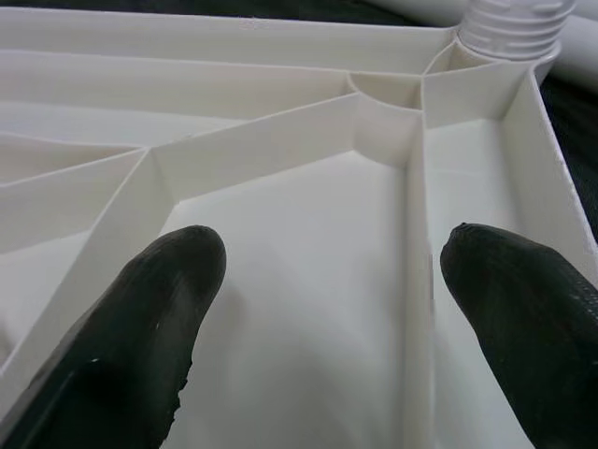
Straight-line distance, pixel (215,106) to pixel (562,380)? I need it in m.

0.212 meters

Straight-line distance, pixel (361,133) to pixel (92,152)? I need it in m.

0.135 meters

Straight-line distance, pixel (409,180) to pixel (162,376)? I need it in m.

0.143 meters

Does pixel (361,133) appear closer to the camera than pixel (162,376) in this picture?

nope

